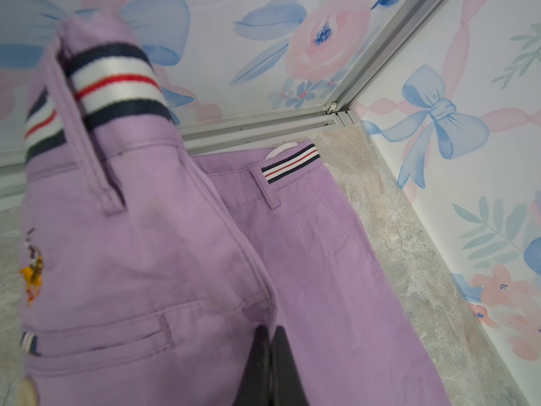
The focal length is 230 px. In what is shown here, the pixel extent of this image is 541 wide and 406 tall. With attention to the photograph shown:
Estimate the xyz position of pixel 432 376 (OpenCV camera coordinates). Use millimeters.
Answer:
(199, 200, 274)

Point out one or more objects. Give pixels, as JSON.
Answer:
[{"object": "embroidered logo", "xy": [33, 270]}]

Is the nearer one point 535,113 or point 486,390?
point 535,113

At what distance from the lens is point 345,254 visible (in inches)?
11.12

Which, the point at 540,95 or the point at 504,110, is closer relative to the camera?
the point at 540,95

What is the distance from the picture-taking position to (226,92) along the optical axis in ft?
0.98

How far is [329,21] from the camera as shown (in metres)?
0.28

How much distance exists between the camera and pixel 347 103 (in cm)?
43.6

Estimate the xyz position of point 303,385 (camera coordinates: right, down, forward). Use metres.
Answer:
(0.031, 0.157, 0.206)

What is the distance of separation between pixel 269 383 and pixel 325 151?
0.31 metres

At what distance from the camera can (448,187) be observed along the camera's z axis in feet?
1.19

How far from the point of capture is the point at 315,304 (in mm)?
240

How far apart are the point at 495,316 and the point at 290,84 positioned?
0.48 meters

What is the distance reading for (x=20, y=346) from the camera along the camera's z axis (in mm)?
139

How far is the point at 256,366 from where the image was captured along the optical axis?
0.229ft

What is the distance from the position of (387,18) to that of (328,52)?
9.4cm

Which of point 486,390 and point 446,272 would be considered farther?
point 446,272

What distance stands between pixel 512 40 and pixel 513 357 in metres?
0.43
